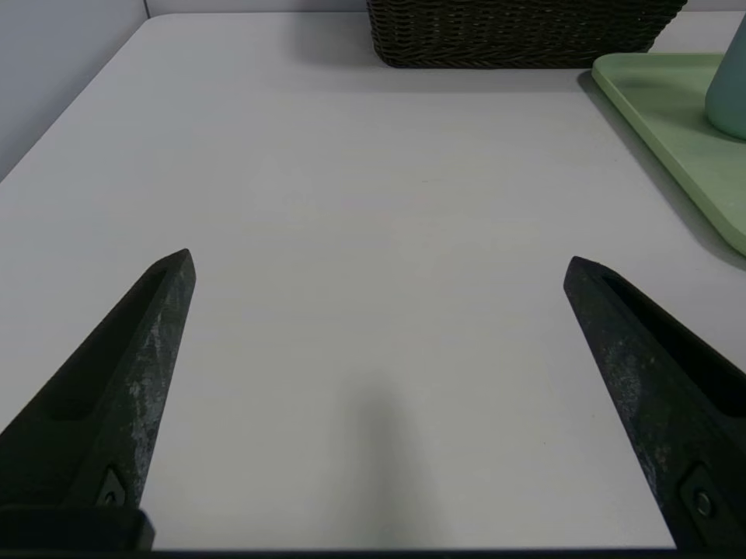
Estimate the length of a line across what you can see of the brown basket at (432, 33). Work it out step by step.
Actual size ≈ 23.5 cm
Edges: (372, 34), (657, 34)
Size in pixels = 657 − 372 = 285 px
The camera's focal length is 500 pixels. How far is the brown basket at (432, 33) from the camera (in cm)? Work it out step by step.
Depth = focal length × actual size ÷ size in pixels = 500 × 23.5 ÷ 285 = 41.2 cm
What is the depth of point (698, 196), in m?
0.281
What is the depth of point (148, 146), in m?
0.354
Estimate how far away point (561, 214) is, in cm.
28.6
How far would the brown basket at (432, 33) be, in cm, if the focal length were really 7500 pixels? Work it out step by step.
Depth = focal length × actual size ÷ size in pixels = 7500 × 23.5 ÷ 285 = 618.4 cm
